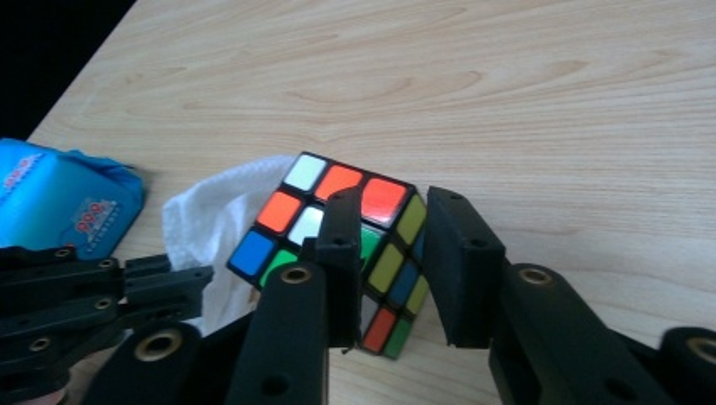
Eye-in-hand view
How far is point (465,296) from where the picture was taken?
Approximately 73mm
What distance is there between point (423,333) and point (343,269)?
Approximately 98mm
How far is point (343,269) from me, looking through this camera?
Approximately 69mm
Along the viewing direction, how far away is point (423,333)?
Approximately 153mm
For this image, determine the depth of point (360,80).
Approximately 250mm
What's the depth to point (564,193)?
Approximately 158mm
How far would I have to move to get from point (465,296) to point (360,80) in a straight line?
Approximately 205mm
